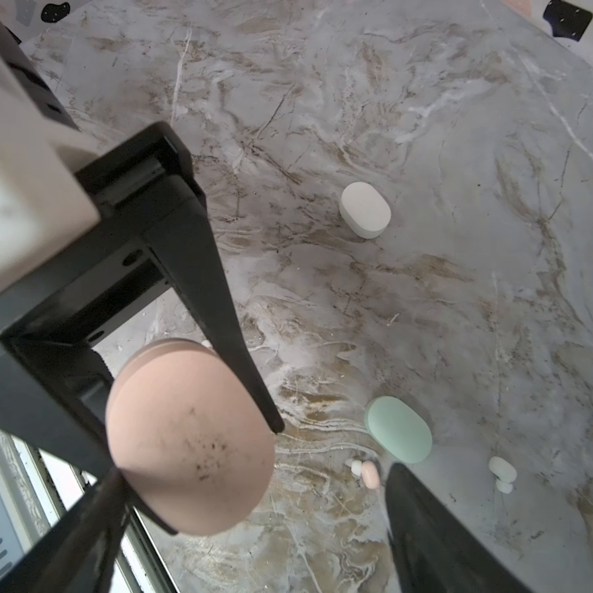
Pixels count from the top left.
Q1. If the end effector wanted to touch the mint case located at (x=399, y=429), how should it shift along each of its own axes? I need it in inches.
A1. In the end effector's own frame, reaching the mint case located at (x=399, y=429) takes a move of 5.1 in to the right, 5.8 in down and 5.9 in forward.

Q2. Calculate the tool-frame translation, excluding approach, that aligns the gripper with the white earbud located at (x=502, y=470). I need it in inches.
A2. Aligning the claw with the white earbud located at (x=502, y=470) in gripper coordinates takes 8.7 in to the right and 6.9 in down.

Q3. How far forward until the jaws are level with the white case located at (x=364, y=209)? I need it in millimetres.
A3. The white case located at (x=364, y=209): 293 mm.

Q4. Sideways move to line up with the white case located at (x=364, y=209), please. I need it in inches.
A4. About 4.7 in to the right, I think.

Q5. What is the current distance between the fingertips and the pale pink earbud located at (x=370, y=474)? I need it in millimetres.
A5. It measures 250 mm.

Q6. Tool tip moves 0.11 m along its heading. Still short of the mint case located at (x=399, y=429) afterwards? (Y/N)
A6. Y.

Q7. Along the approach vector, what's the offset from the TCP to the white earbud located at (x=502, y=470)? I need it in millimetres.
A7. Looks like 132 mm.

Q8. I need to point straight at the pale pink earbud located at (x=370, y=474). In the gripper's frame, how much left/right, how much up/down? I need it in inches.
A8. Move the gripper 4.1 in to the right and 7.2 in down.

